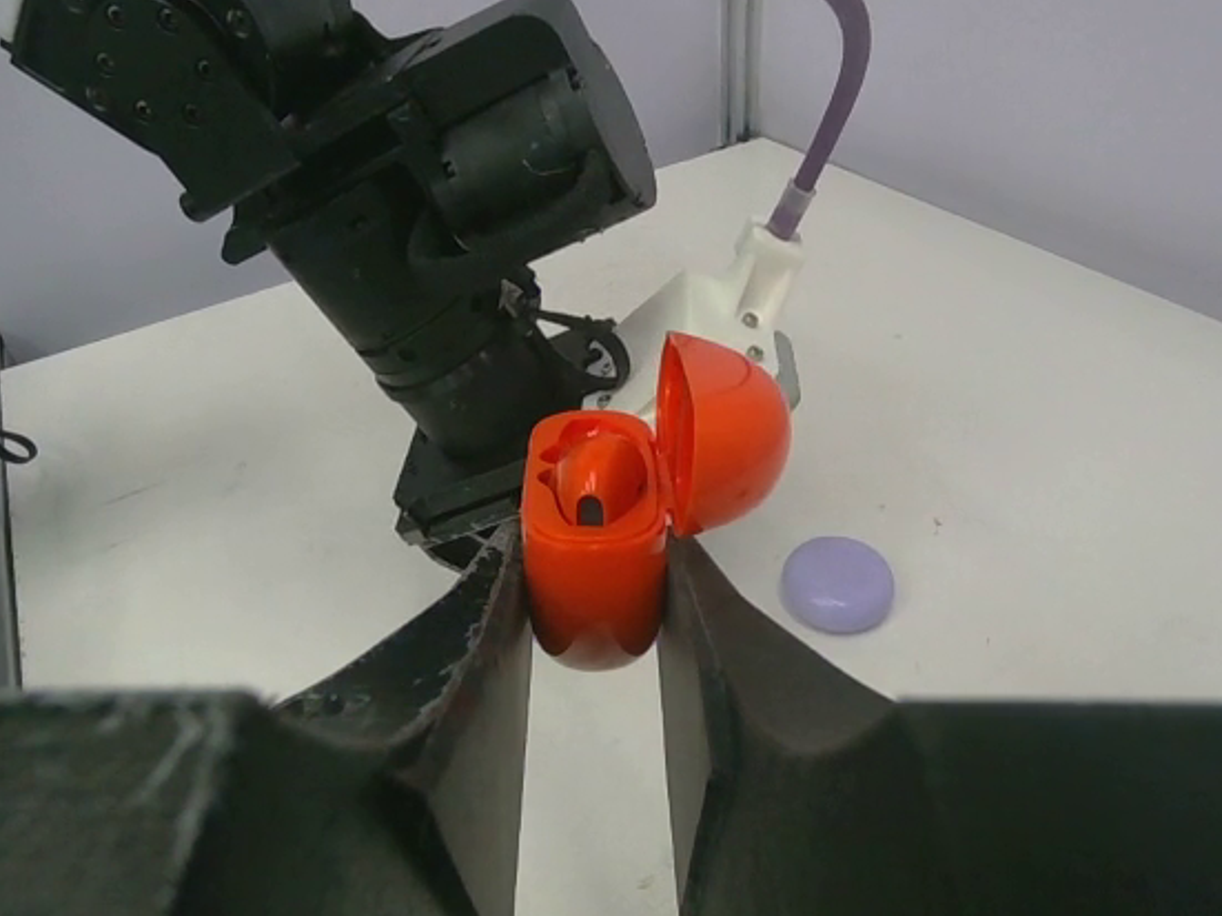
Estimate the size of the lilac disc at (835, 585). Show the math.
Actual size ≈ 4.9 cm
Opposite edges: (781, 585), (894, 585)
Apparent size = 894 - 781 = 113 px
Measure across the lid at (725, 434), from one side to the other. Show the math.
Actual size ≈ 1.9 cm
Opposite edges: (657, 434), (788, 434)
Apparent size = 788 - 657 = 131 px
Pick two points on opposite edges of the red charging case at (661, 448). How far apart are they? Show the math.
Actual size ≈ 4.7 cm
Opposite edges: (532, 615), (735, 354)
Apparent size = √((735 - 532)² + (615 - 354)²) = 331 px
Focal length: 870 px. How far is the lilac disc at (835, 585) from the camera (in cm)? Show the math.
Distance = focal length × actual size / apparent size = 870 × 4.9 / 113 = 37.7 cm
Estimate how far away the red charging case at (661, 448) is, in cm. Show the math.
Distance = focal length × actual size / apparent size = 870 × 4.7 / 331 = 12.4 cm
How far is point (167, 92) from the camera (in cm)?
22.7
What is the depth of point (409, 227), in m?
0.26
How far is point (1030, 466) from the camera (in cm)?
45.8
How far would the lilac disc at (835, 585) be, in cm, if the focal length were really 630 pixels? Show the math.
Distance = focal length × actual size / apparent size = 630 × 4.9 / 113 = 27.3 cm
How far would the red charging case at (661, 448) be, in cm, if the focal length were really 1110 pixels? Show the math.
Distance = focal length × actual size / apparent size = 1110 × 4.7 / 331 = 15.8 cm
